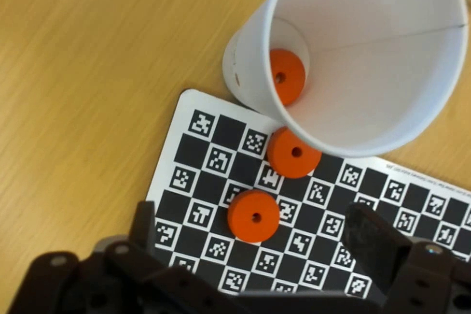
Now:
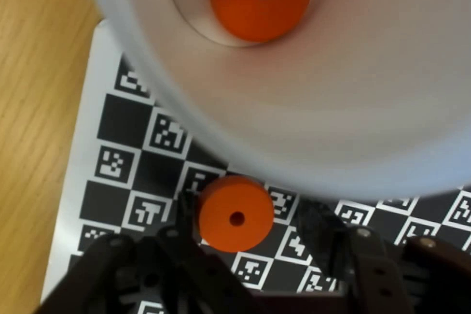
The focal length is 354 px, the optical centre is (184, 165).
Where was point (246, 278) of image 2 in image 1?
[265, 268]
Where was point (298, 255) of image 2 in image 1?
[300, 251]
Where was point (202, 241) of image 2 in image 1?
[232, 235]
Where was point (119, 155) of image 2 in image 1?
[186, 173]
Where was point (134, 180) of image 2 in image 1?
[194, 190]
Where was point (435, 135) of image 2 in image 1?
[372, 135]
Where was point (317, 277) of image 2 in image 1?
[313, 268]
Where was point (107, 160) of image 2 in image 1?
[178, 176]
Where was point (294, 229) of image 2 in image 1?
[297, 231]
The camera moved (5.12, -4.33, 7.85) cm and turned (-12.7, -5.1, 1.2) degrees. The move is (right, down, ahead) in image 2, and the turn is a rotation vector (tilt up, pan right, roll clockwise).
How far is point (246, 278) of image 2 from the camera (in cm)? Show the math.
In image 1: (265, 268)
Lens distortion: small
With the camera's turn undone = (265, 268) rotated by (12.7, 5.1, -1.2) degrees = (297, 186)
Parallax in y = 186 - 278 = -92 px
Pixels from centre = 186 - 165 = 21 px
Depth = (focal length * move down - pixels from centre * move ahead) / parallax = (354 * (-4.33) - 21 * 7.85) / (-92) = (-1532.82 - 164.85) / (-92) = -1697.67 / (-92) = 18.5 cm
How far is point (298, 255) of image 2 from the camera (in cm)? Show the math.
In image 1: (300, 251)
Lens distortion: small
With the camera's turn undone = (300, 251) rotated by (12.7, 5.1, -1.2) degrees = (333, 170)
Parallax in y = 170 - 255 = -85 px
Pixels from centre = 170 - 165 = 5 px
Depth = (focal length * move down - pixels from centre * move ahead) / parallax = (354 * (-4.33) - 5 * 7.85) / (-85) = (-1532.82 - 39.25) / (-85) = -1572.07 / (-85) = 18.5 cm
